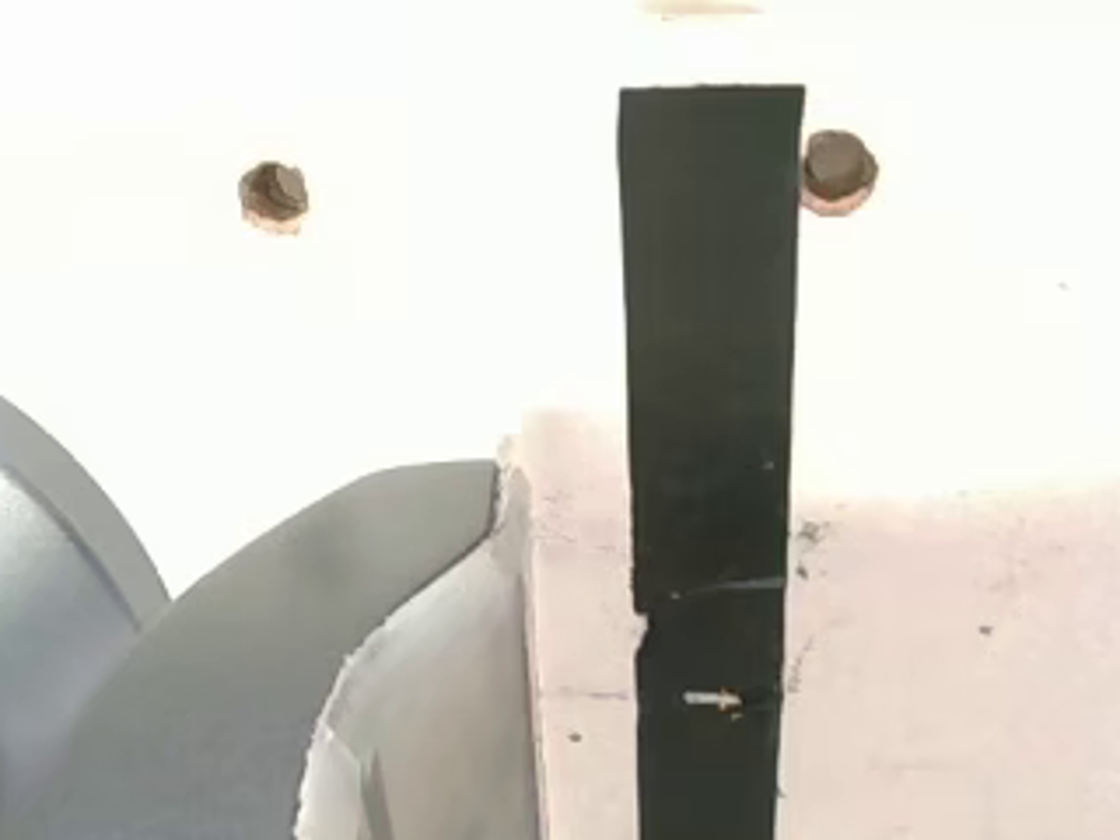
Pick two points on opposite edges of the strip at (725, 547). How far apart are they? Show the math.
Real size ~ 2.0 cm
Edges: (631, 547), (785, 547)
Size in the image = 785 - 631 = 154 px
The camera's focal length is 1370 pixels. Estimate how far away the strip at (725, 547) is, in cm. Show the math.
Distance = focal length * real size / size in the image = 1370 * 2.0 / 154 = 17.8 cm
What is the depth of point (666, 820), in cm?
20.2
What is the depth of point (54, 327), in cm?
17.2
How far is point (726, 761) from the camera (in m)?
0.195
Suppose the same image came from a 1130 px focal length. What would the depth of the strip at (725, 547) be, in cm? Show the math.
Distance = focal length * real size / size in the image = 1130 * 2.0 / 154 = 14.7 cm
